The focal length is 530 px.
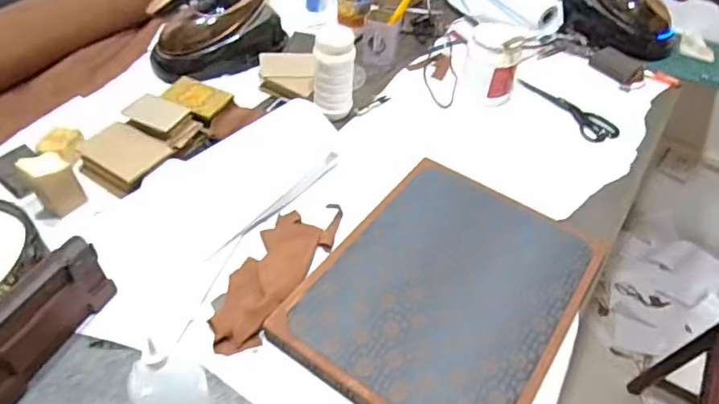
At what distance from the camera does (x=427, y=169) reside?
3.309 ft

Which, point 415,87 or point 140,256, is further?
point 415,87

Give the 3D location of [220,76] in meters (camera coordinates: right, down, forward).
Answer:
(-0.312, -0.281, 1.195)

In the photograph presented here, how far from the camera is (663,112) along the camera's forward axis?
120.1cm

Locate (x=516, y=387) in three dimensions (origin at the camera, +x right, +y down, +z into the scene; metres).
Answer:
(0.208, 0.245, 0.703)

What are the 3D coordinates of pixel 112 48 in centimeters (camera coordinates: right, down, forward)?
(-58.3, -36.1, 125.2)

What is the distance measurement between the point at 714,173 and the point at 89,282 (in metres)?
1.817

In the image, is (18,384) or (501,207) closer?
(18,384)

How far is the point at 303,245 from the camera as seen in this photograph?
872mm

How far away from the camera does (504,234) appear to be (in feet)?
2.891

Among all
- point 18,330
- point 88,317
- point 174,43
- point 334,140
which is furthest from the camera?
point 174,43

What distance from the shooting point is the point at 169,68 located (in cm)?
115.3

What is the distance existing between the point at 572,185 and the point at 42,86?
1.112 m

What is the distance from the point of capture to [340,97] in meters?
1.070

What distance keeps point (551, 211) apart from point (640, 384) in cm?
86.3

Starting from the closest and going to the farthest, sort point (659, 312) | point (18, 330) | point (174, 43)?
1. point (18, 330)
2. point (174, 43)
3. point (659, 312)

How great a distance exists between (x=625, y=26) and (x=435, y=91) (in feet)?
2.027

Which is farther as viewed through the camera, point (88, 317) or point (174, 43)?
point (174, 43)

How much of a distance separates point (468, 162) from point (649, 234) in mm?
1198

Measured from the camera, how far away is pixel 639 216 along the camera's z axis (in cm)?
191.1

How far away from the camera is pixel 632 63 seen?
1313 mm

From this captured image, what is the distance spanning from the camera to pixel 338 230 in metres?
0.899

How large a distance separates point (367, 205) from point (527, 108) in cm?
48.4
